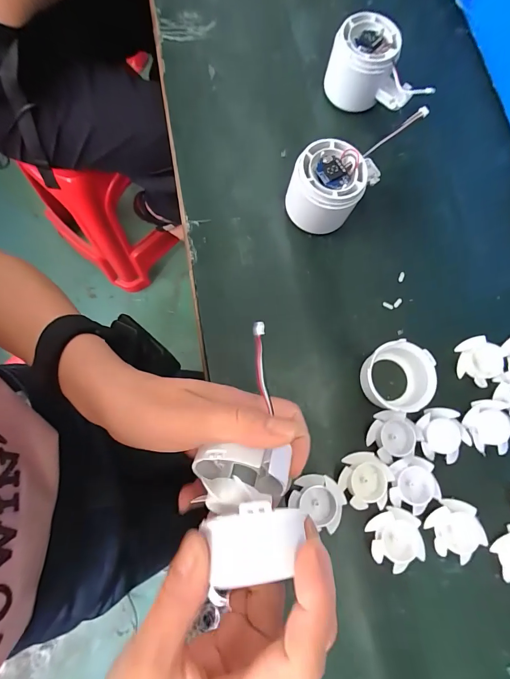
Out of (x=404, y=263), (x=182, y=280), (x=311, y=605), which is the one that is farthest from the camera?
(x=182, y=280)

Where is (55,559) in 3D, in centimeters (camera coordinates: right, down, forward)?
(-22.2, 24.5, 37.0)

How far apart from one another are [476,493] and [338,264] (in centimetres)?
22.1

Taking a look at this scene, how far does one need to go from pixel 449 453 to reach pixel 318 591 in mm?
181

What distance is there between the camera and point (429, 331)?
11.87 inches

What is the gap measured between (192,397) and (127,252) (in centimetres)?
78.6

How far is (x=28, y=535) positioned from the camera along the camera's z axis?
0.261 m

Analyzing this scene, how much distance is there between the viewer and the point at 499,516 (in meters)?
0.264

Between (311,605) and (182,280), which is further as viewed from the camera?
(182,280)

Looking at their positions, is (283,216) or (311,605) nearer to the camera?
(311,605)

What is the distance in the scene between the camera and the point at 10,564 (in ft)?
0.777

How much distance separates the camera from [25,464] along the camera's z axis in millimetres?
265

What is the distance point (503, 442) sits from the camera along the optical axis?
0.269 m

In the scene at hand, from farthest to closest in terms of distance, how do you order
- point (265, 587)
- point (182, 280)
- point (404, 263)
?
1. point (182, 280)
2. point (404, 263)
3. point (265, 587)

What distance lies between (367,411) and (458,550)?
4.55 inches

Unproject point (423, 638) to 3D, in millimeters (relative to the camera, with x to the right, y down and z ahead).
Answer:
(122, 216, 240)

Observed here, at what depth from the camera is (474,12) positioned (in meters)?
0.368

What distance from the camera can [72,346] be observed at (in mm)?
220

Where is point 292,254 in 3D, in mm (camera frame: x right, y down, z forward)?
(34, -77, 307)

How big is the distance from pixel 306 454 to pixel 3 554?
22.2 centimetres

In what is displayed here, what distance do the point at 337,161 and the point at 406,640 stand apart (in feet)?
1.192

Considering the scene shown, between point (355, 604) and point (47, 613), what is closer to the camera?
point (355, 604)

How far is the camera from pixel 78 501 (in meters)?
0.386
